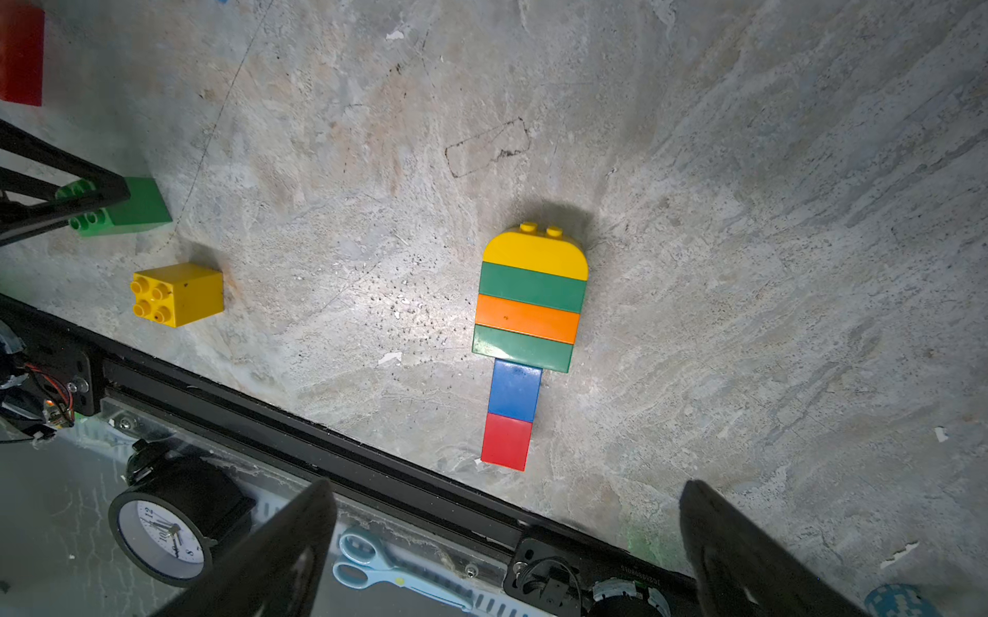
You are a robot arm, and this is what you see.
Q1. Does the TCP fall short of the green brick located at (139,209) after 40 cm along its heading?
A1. No.

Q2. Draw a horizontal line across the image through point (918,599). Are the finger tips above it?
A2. Yes.

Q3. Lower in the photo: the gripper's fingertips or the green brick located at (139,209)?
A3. The gripper's fingertips.

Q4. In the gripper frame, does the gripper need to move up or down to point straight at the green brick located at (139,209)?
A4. Up.

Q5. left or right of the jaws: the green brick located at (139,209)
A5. Left.

